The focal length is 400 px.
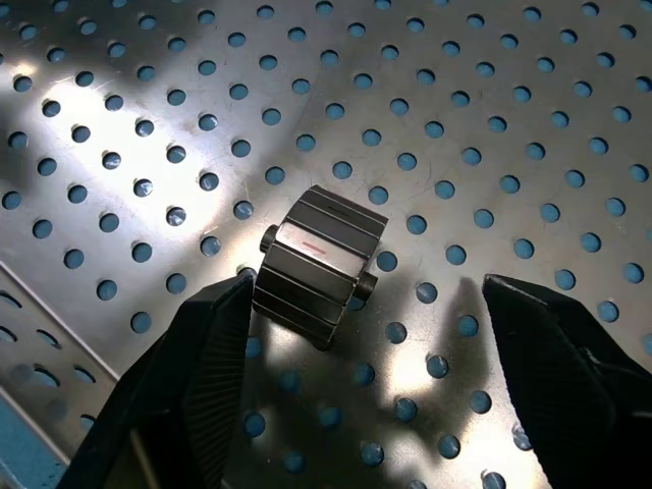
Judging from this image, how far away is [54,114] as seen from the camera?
135mm

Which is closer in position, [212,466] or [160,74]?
[212,466]

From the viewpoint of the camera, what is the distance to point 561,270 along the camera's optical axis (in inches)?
4.79

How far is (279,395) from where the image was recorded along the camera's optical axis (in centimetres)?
11.0

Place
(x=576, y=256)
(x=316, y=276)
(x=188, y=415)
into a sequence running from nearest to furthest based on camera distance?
(x=188, y=415)
(x=316, y=276)
(x=576, y=256)

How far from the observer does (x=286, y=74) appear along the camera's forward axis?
13.9 cm

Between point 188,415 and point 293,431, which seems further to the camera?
point 293,431

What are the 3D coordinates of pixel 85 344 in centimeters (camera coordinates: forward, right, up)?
(11.2, -6.7, -2.8)

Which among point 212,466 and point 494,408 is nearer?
point 212,466

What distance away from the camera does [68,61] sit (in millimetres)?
140

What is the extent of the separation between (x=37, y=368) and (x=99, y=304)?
0.024 metres

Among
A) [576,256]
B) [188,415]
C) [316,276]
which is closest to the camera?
[188,415]

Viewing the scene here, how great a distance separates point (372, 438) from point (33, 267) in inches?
4.34

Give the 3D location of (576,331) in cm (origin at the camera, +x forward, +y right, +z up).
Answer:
(6.9, 4.5, -1.5)

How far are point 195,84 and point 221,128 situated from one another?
0.021 m

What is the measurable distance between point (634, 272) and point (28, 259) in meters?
0.185

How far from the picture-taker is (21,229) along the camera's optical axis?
0.121 meters

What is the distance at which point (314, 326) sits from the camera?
0.351 feet

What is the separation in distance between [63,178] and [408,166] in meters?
0.111

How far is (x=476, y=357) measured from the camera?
114 millimetres

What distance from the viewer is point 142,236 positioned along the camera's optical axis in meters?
0.122

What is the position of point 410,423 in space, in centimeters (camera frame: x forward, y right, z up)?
(10.9, 2.5, -4.9)

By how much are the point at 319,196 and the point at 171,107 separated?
0.211ft
